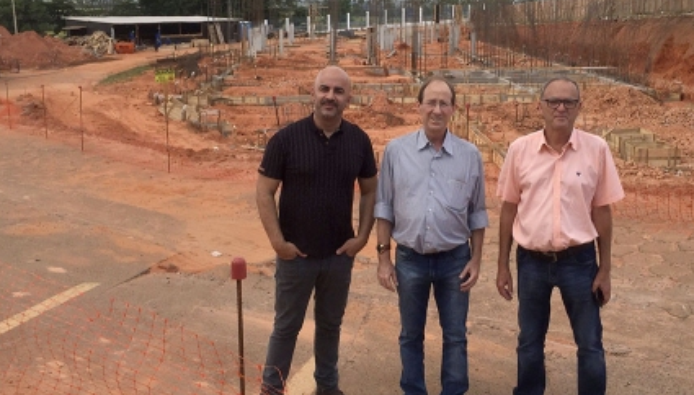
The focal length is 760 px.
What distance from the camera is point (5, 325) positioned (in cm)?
545

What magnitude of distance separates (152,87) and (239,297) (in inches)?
872

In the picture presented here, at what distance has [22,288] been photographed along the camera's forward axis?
6311 mm

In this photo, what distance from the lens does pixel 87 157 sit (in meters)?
12.5

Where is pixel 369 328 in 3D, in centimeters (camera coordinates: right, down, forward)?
(16, 91, 529)

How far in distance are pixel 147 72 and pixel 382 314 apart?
2608cm

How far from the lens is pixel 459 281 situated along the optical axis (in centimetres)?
363

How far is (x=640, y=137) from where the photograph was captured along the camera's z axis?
43.0 ft

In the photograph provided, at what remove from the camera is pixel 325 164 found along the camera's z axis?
3607 mm

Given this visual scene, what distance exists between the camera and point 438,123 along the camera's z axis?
3511 millimetres

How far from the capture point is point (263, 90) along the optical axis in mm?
23906

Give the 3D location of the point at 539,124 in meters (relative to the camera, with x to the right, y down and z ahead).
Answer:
(4.24, -1.60, 16.46)

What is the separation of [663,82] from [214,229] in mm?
18550

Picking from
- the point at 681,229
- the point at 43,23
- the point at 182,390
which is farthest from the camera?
the point at 43,23

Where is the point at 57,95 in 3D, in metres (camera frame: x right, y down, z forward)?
(-7.86, -2.79, 21.25)

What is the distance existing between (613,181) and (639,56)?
2528 centimetres

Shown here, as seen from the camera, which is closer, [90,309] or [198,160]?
[90,309]

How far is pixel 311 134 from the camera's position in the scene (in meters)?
3.62

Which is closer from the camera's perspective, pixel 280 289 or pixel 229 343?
pixel 280 289

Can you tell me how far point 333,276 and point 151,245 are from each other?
4257 mm

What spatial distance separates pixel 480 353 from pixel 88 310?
2923 mm

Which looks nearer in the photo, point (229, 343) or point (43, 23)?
point (229, 343)

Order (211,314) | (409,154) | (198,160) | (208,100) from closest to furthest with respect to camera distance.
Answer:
(409,154) < (211,314) < (198,160) < (208,100)
